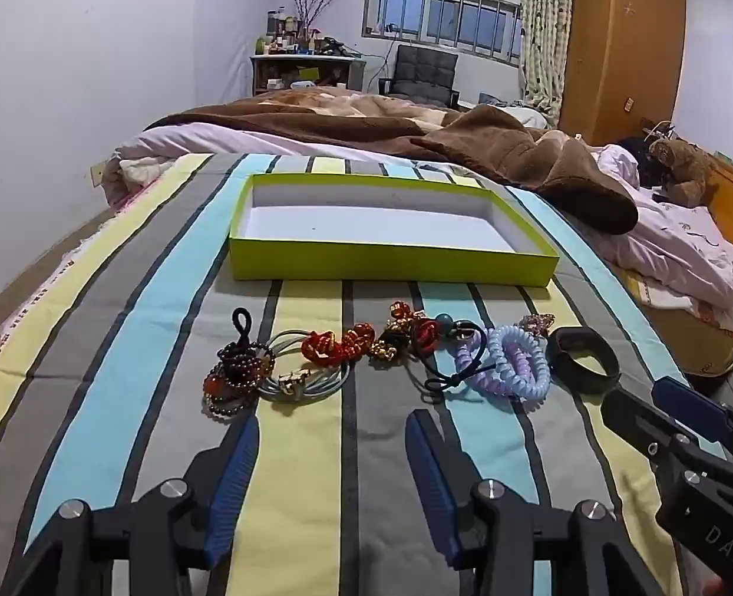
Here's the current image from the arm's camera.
- depth of point (561, 72)
I need it in m.
= 1.9
- Does point (214, 410) fall at a range of less than 0.07 m from the camera? Return a boolean.
= false
- At what distance from the camera does point (401, 19) appear? I need it in m.
= 2.2
- depth of point (304, 27)
I need it in m.
= 2.2
- how far away is point (261, 28) from the camera in this shot
I need it in m.
= 2.0
- Is it point (260, 524) or point (192, 484) that's closer to the camera?
= point (192, 484)
- how far is point (304, 27) from point (561, 72) in real life
I need it in m.
= 1.9
